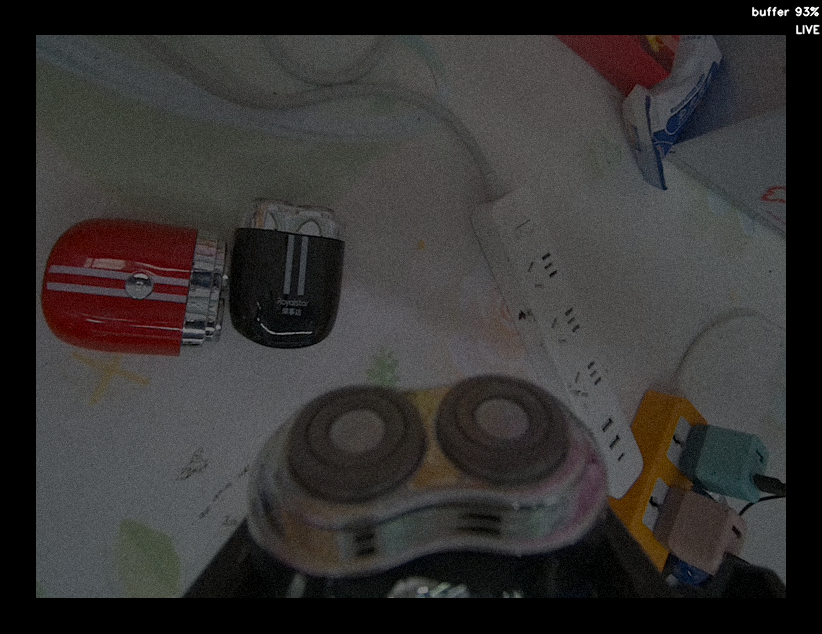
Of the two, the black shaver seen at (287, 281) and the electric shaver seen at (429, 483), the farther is the black shaver.
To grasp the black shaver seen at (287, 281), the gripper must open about 54 mm.
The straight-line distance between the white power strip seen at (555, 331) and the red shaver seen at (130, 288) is 248 mm.
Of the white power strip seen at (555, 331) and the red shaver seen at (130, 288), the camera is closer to the red shaver.
